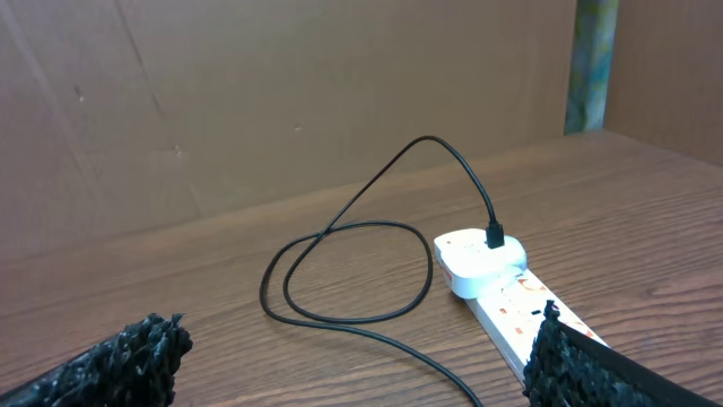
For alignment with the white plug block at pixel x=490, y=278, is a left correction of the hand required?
No
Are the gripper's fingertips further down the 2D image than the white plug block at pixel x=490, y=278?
Yes
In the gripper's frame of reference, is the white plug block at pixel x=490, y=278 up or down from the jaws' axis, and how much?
Down by 11.5 cm
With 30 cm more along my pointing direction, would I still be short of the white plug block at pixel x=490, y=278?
No
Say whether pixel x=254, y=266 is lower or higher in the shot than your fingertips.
Higher
